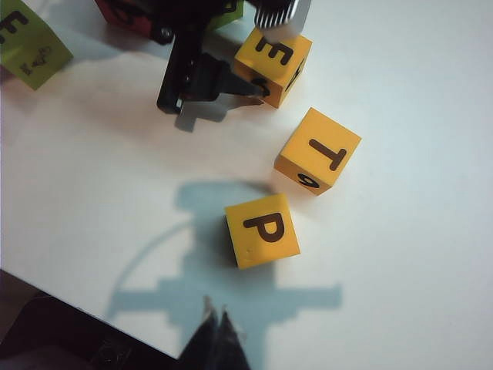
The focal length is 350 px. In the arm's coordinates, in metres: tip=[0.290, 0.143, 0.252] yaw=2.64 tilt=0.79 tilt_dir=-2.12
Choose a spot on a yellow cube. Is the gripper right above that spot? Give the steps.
Yellow cube: at (259, 223)
Where the gripper would land: (230, 284)
Offset right in the image ≈ 0.022 m
Offset up in the image ≈ 0.049 m
Image right, in the arm's axes = (cos(yaw), sin(yaw)) = (cos(2.64), sin(2.64)) = (-0.877, 0.481)
Image up, in the arm's axes = (-sin(yaw), cos(yaw)) = (-0.481, -0.877)
Move = offset right × image right + offset up × image up = 0.022 × (-0.877, 0.481) + 0.049 × (-0.481, -0.877) = (-0.043, -0.032) m
New position = tip + move = (0.290, 0.143) + (-0.043, -0.032) = (0.247, 0.111) m
Distance to move = √((-0.043)² + (-0.032)²) = 0.054 m
Lined up (within 0.02 m)? 0.054 ≥ 0.02, so no
